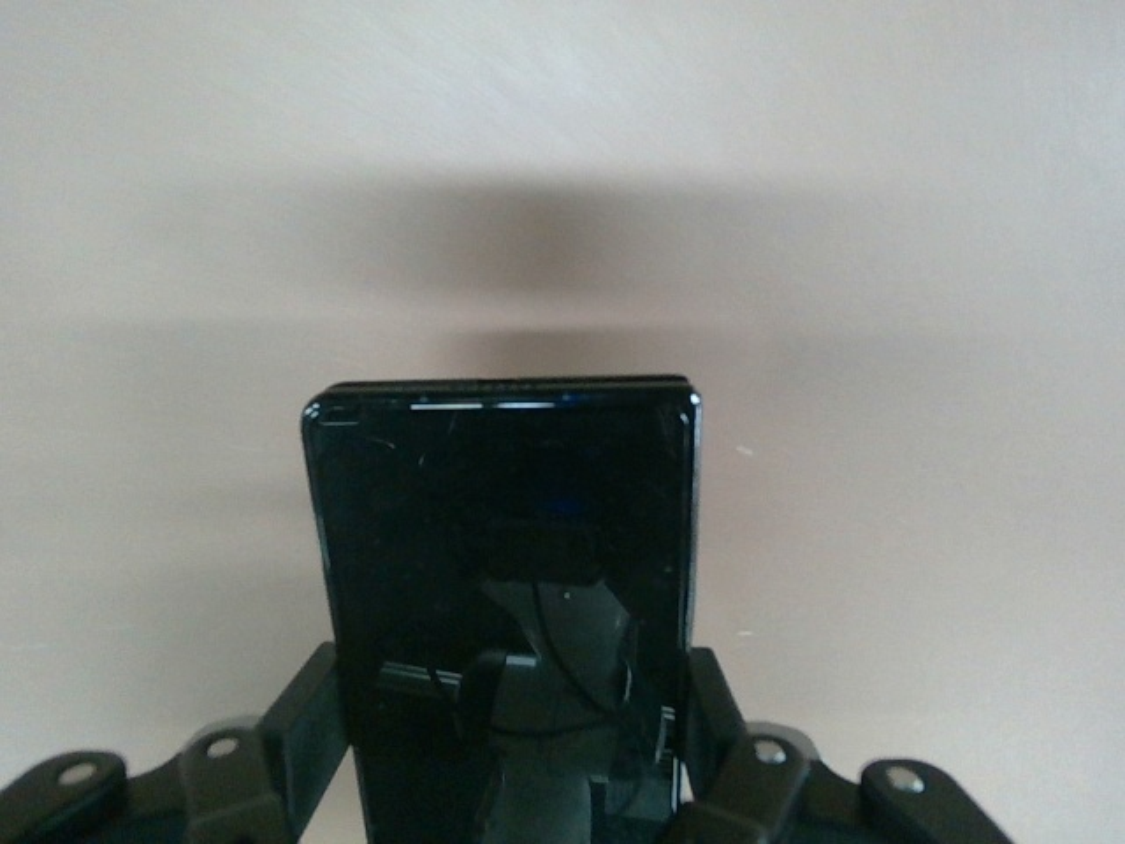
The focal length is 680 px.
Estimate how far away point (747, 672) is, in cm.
27.3
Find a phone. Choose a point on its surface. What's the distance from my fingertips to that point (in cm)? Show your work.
Where the fingertips would meet: pixel (522, 672), depth: about 16.4 cm
Phone: pixel (505, 523), depth: about 12.7 cm
Ahead = object depth - fingertip depth = 12.7 - 16.4 = -3.7 cm
Right of the fingertips: about -0.1 cm
Down from the fingertips: about -4.1 cm
Straight-line distance = sqrt(ahead^2 + right^2 + down^2) = sqrt((-3.7)^2 + (-0.1)^2 + (-4.1)^2) = 5.5 cm
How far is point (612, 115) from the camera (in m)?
0.20
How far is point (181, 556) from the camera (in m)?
0.24
